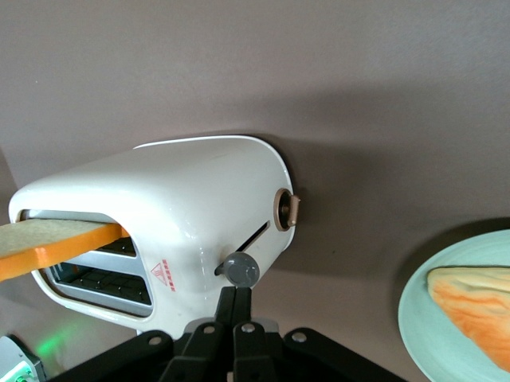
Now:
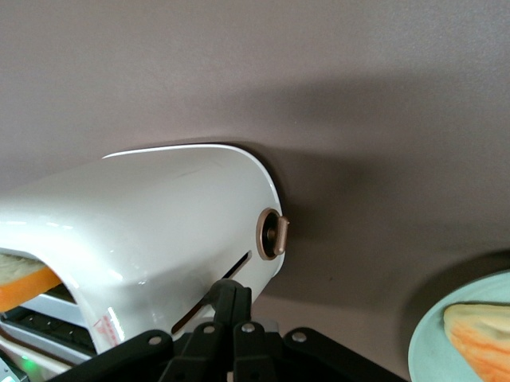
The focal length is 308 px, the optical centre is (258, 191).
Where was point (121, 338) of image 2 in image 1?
[176, 277]
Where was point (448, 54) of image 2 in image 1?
[429, 63]
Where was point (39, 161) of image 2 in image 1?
[69, 153]
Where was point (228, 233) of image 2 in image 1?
[253, 204]
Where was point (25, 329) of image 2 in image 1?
[78, 287]
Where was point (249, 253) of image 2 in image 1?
[267, 223]
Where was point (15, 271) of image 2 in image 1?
[87, 230]
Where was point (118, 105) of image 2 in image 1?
[148, 102]
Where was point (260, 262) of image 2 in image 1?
[275, 232]
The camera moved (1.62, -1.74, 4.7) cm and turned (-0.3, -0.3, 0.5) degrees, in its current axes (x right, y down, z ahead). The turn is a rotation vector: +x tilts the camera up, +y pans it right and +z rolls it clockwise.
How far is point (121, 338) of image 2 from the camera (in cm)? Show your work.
Same point in image 1: (176, 277)
Lens distortion: small
Without the rotation = (176, 277) rotated by (0.3, 0.3, -0.5) degrees = (179, 276)
Shift in y = 276 - 338 = -62 px
Pixels from centre = 276 - 191 = 85 px
Depth = (focal length × move down - pixels from centre × move ahead) / shift = (308 × (-1.74) - 85 × 4.7) / (-62) = (-535.92 - 399.5) / (-62) = -935.42 / (-62) = 15.1 cm
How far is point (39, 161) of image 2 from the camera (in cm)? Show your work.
Same point in image 1: (69, 153)
Lens distortion: small
Without the rotation = (69, 153) rotated by (0.3, 0.3, -0.5) degrees = (71, 153)
Shift in x = 71 - 39 = 32 px
Pixels from centre = 71 - 258 = -187 px
Depth = (focal length × move right - pixels from centre × move ahead) / shift = (308 × 1.62 - (-187) × 4.7) / 32 = (498.96 - (-878.9)) / 32 = 1377.86 / 32 = 43.1 cm
